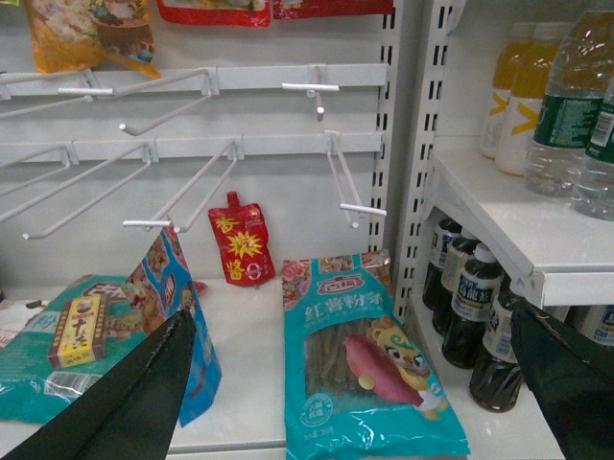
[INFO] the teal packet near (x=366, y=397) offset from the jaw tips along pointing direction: 23 cm
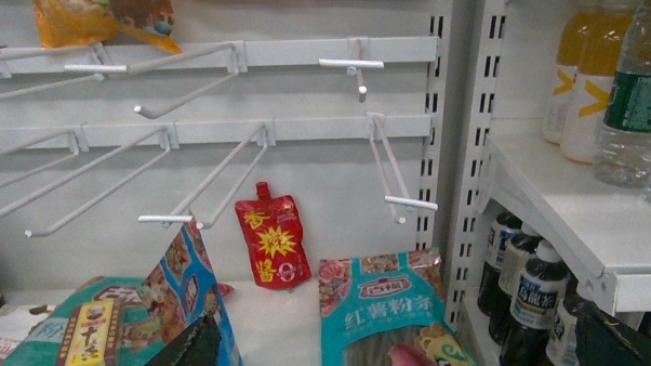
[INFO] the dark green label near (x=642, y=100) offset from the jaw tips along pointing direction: 35 cm
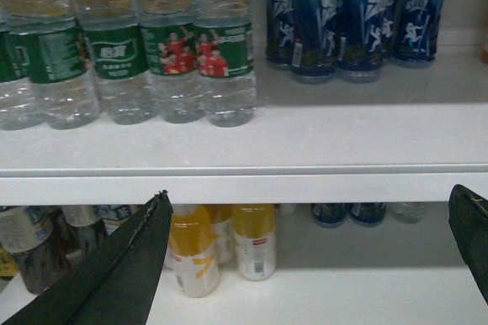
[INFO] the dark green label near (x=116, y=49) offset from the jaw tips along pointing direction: 29 cm
